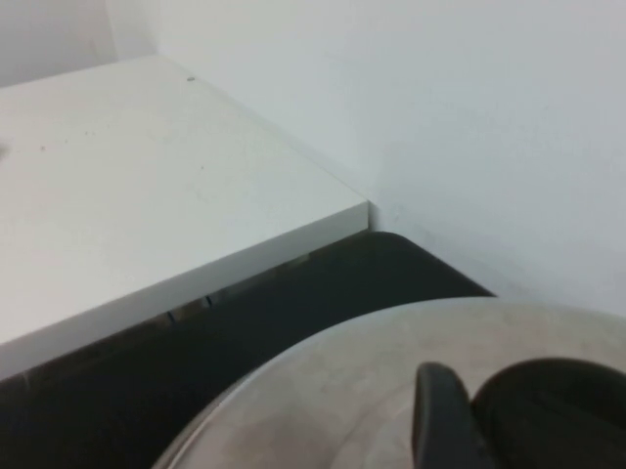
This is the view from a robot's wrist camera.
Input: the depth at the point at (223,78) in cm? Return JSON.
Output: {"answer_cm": 68.3}
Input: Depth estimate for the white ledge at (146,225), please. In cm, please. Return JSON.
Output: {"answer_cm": 49.2}
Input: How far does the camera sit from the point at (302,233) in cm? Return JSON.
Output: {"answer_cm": 48.6}
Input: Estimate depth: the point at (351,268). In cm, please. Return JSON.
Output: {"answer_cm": 43.5}
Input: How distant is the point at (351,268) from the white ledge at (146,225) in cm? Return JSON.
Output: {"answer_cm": 17.9}
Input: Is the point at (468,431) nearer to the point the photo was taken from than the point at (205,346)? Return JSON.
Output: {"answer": true}
